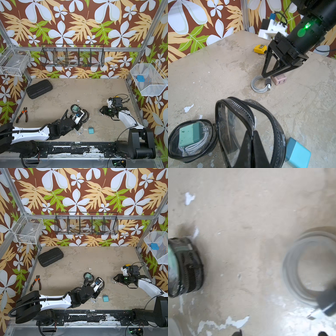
Operator: Can you tell if the surface at (192,300) is more than 40 centimeters away from the camera?
Robot: No.
Operator: How much distance separates the camera from the surface at (240,287)?
Robot: 21.0 centimeters.
Operator: Estimate the camera's range to the surface at (311,306).
Robot: 14.1 centimeters.
Operator: I'm wondering how far the surface at (279,302) is from the surface at (311,306).
Robot: 3.8 centimeters.
Operator: The surface at (290,308) or the surface at (259,266), farther from camera?
Robot: The surface at (259,266).
Operator: Estimate how far the surface at (240,287) lies from the surface at (290,308) in the physical scene.
Robot: 8.0 centimeters.
Operator: Estimate how far from the lens the surface at (279,302) is.
Robot: 16.7 centimeters.
Operator: The surface at (192,300) and the surface at (259,266): distance?
Robot: 17.7 centimeters.
